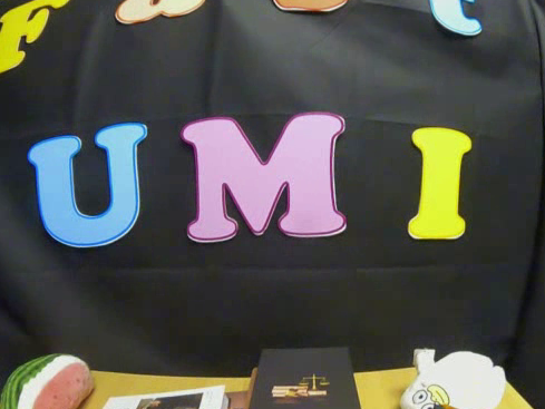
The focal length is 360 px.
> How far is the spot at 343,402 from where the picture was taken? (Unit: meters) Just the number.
0.427
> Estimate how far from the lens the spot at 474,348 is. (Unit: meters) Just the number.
0.828
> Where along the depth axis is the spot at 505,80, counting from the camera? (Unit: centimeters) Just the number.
80.3
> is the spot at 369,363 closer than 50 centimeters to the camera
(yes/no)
No
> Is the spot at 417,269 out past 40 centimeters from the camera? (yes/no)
Yes
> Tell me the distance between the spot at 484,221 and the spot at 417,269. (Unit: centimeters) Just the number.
23.3
